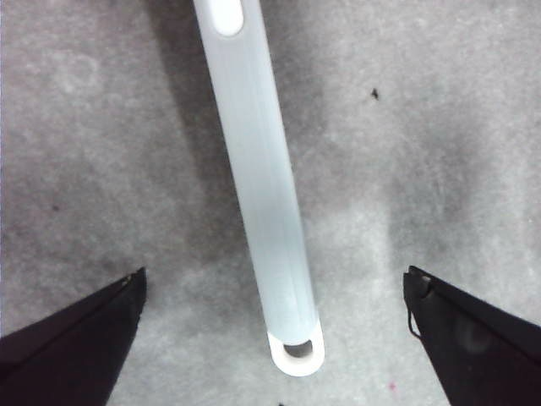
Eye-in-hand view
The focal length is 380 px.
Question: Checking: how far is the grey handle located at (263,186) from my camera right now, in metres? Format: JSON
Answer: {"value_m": 0.119}

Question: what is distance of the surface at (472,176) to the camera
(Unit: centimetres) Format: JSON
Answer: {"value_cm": 14.3}

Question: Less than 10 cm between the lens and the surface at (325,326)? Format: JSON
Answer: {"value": false}

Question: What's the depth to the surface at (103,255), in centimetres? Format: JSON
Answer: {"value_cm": 13.9}

